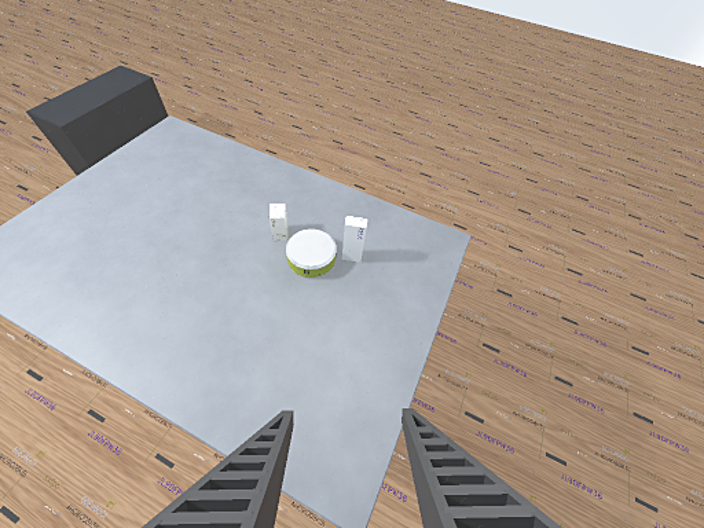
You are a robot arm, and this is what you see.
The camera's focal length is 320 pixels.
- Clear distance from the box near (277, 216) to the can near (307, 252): 1.7 centimeters
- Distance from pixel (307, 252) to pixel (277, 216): 7.9 centimeters
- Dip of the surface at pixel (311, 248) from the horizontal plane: 0°
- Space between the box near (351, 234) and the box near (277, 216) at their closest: 10.4 centimeters
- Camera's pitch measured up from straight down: 34°
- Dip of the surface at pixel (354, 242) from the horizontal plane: 90°
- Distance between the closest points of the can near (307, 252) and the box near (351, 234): 1.1 centimeters
